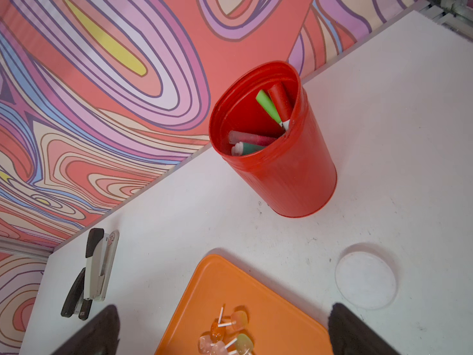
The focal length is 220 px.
Operator: What's the range from the camera to the orange tray?
Robot: About 9.6 inches from the camera.
Operator: Quick check: the red cup wider than 3 inches? Write 1 for yes and 0 for no.
Robot: 1
Operator: How long is the red cup from one end to the other?
Robot: close to 7.1 inches
Operator: What distance separates the orange tray near (293, 352) from the red cup near (291, 173)?
Robot: roughly 7.4 inches
